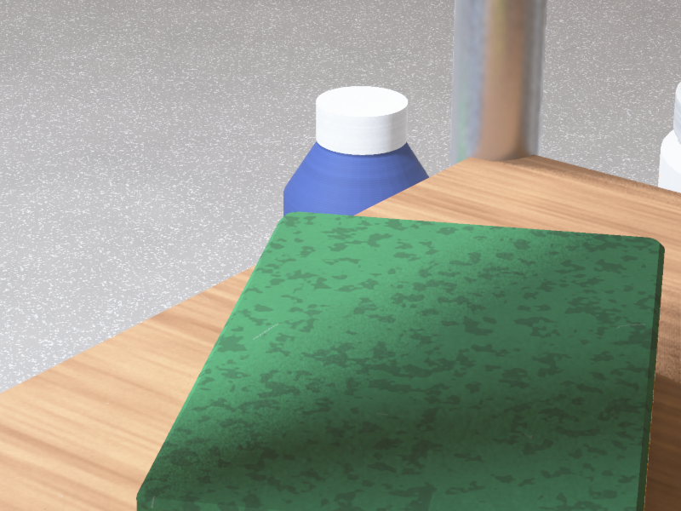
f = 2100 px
* **deeper of pixel [342, 91] and pixel [628, 473]:** Pixel [342, 91].
* **pixel [346, 163] distance to camera:** 0.680 metres.
* **distance from camera to pixel [282, 226]:** 0.379 metres.
* **estimated 3D distance, pixel [342, 91] to pixel [628, 473]:** 0.409 metres.
* **estimated depth of pixel [180, 214]:** 0.873 metres.
* **pixel [380, 146]/pixel [303, 261] farther from lens:** Pixel [380, 146].
* **pixel [303, 261] → pixel [180, 214] length:** 0.512 metres.
